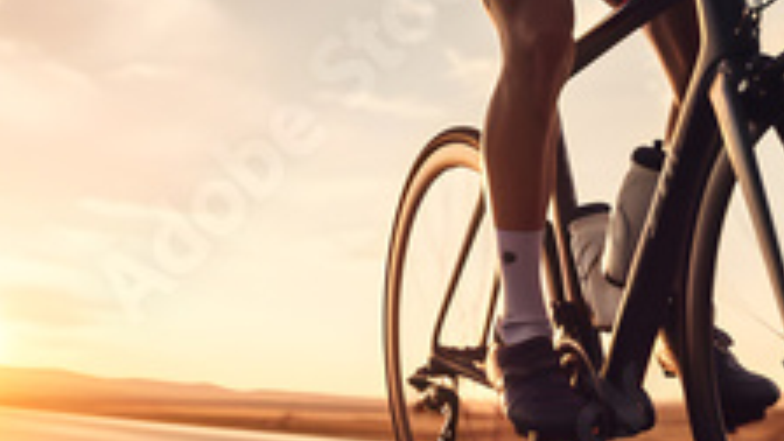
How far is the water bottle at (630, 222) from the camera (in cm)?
293.0
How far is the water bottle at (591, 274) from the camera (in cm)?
313.3
